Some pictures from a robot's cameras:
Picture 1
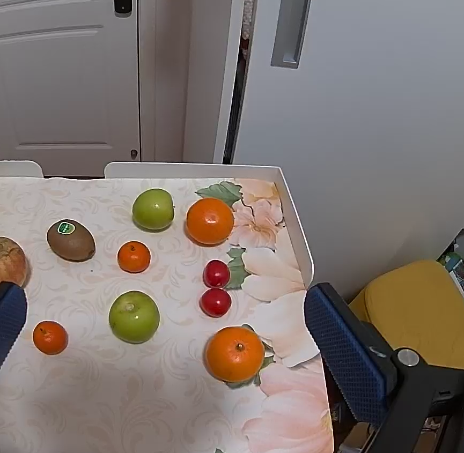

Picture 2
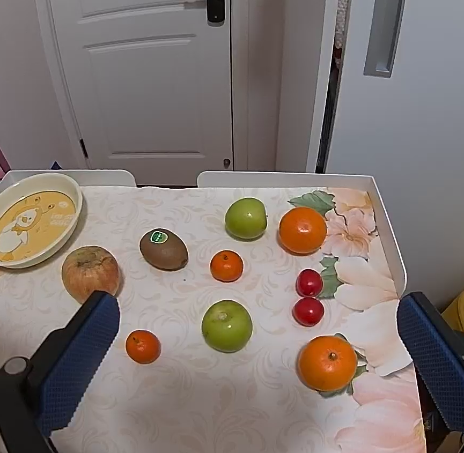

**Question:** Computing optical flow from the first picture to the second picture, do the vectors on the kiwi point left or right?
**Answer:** Right.

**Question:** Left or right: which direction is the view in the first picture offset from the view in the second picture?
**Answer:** Right.

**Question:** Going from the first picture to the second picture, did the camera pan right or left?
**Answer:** Left.

